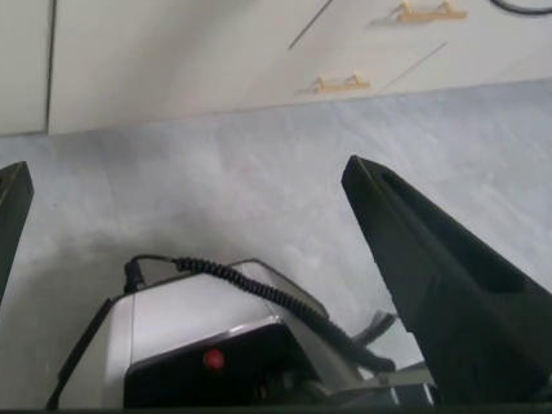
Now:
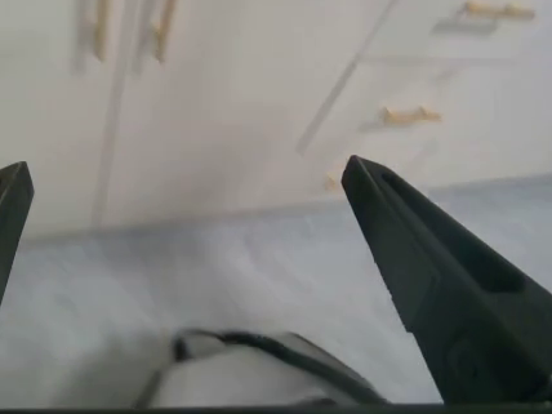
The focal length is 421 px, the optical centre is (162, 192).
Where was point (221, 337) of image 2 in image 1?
[176, 261]
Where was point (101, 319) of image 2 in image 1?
[53, 223]
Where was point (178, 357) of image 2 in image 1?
[130, 283]
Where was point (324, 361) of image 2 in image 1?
[282, 288]
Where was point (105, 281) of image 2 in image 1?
[58, 181]
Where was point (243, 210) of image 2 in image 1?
[216, 104]
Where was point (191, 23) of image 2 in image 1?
out of view
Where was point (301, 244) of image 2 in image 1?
[275, 142]
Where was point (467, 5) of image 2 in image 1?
out of view
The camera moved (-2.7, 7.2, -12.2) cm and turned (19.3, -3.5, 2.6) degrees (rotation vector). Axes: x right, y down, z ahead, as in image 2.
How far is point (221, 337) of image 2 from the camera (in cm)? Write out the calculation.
In image 1: (176, 261)
Lens distortion: small
Corrected for the turn = (176, 261) rotated by (-19.3, 3.5, -2.6) degrees = (212, 421)
Shift in y = 421 − 337 = 84 px
Pixels from centre = 421 − 192 = 229 px
Depth = (focal length × move down − pixels from centre × move ahead) ÷ shift = (421 × 7.2 − 229 × (-12.2)) ÷ 84 = (3031.2 − (-2793.8)) ÷ 84 = 5825 ÷ 84 = 69.3 cm
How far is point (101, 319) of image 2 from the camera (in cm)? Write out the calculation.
In image 1: (53, 223)
Lens distortion: small
Corrected for the turn = (53, 223) rotated by (-19.3, 3.5, -2.6) degrees = (77, 378)
Shift in y = 378 − 319 = 59 px
Pixels from centre = 378 − 192 = 186 px
Depth = (focal length × move down − pixels from centre × move ahead) ÷ shift = (421 × 7.2 − 186 × (-12.2)) ÷ 59 = (3031.2 − (-2269.2)) ÷ 59 = 5300.4 ÷ 59 = 89.8 cm
